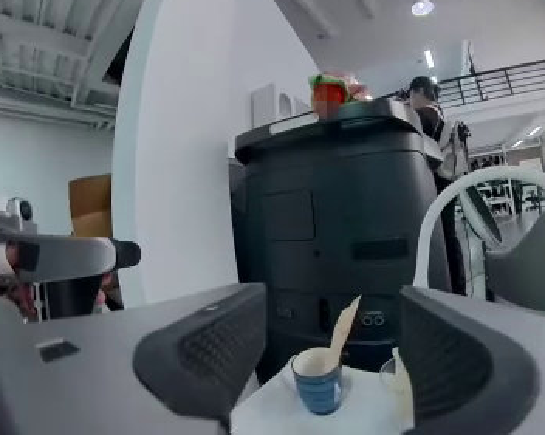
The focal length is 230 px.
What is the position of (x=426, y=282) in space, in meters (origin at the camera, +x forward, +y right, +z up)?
(0.268, 0.198, -0.096)

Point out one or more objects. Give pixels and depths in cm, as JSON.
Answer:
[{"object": "cup", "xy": [318, 380], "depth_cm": 31.9}]

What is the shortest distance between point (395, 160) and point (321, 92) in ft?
0.778

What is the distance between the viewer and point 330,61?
5.577 metres

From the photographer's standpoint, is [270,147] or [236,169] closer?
[270,147]

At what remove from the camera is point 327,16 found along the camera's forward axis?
440.2cm

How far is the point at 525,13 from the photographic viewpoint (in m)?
1.851

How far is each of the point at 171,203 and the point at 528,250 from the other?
760 mm

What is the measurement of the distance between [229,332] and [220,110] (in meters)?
0.640

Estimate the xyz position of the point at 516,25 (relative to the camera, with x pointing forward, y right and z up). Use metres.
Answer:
(2.195, 5.215, 4.152)

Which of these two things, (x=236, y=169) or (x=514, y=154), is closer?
(x=236, y=169)

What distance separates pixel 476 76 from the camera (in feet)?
11.442

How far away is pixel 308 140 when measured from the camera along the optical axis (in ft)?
1.774

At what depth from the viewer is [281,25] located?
247.3 cm

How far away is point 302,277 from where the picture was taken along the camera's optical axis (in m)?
0.581

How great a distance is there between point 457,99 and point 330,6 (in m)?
3.941

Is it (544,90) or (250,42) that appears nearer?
(250,42)

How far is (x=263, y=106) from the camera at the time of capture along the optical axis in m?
1.904
